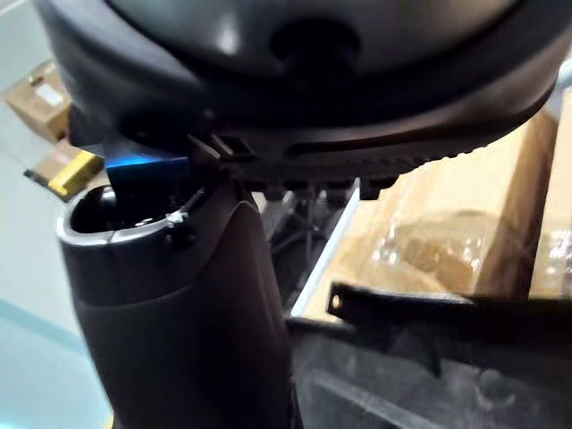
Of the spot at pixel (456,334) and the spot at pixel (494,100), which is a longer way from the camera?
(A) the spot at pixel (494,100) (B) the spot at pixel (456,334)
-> (B)
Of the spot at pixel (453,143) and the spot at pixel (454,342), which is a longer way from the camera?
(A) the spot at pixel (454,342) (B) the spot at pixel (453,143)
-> (A)
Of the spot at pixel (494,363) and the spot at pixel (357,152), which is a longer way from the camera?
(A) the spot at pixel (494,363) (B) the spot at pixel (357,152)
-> (A)
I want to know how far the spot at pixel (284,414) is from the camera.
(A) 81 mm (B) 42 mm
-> (A)
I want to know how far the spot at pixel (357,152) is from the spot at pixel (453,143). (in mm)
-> 22 mm
